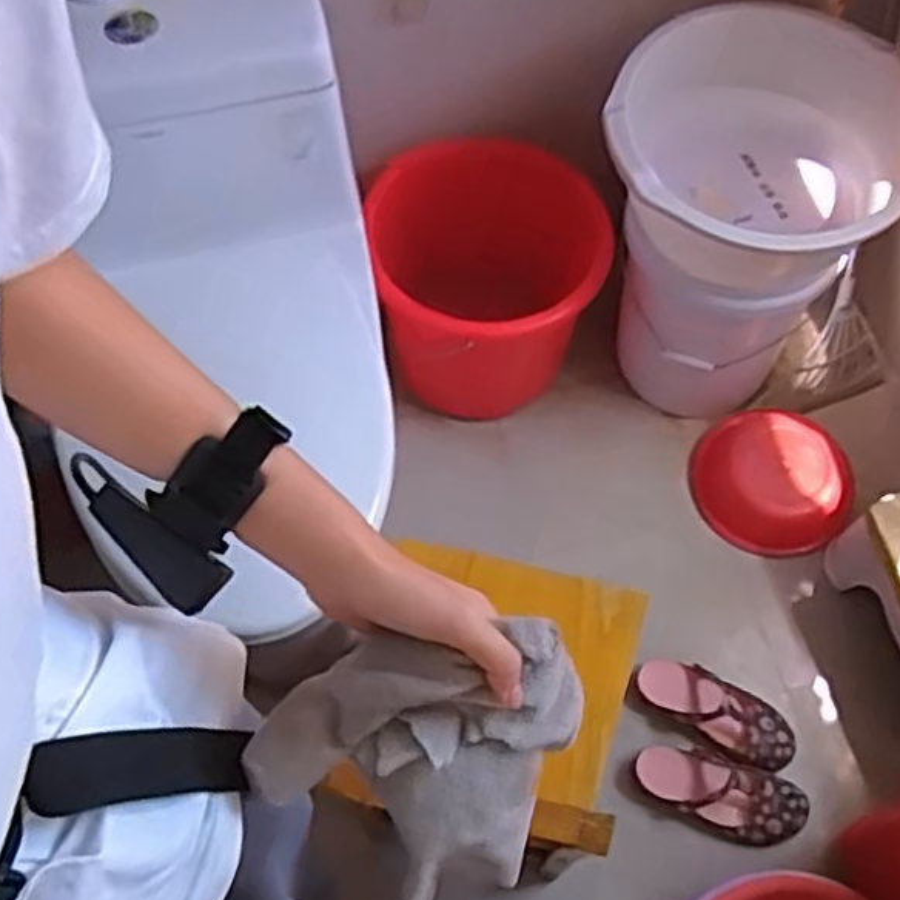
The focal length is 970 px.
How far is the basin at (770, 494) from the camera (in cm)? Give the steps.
Edge pixels: (686, 484), (853, 484)
True span ≈ 26.5 cm
Apparent span = 853 - 686 = 167 px
Depth = focal length * true span / apparent span = 970 * 26.5 / 167 = 153.9 cm
